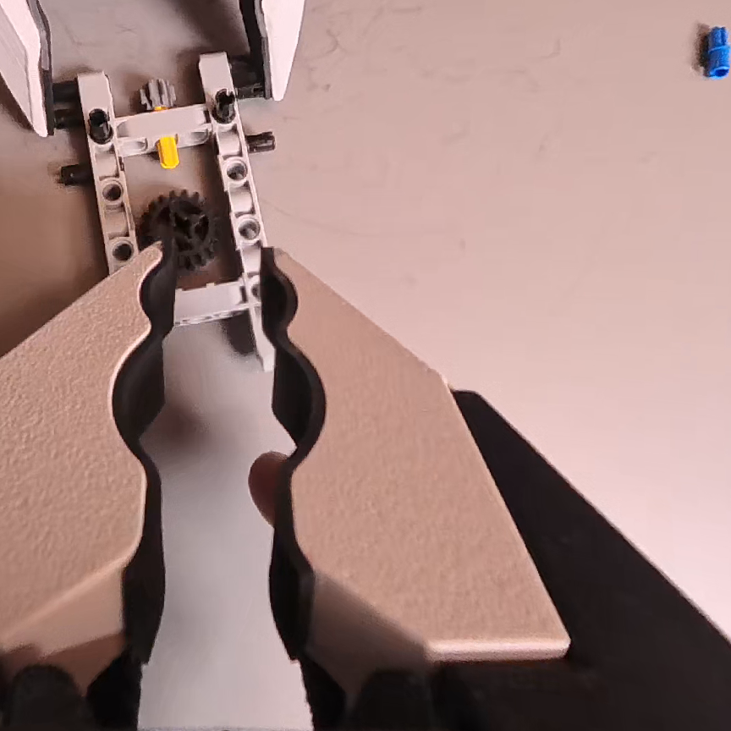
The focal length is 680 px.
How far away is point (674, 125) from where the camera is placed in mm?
218

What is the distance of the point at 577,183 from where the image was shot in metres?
0.21

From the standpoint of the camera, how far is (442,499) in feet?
0.27

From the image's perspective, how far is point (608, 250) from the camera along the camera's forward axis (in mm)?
207

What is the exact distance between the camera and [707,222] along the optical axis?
0.22 metres
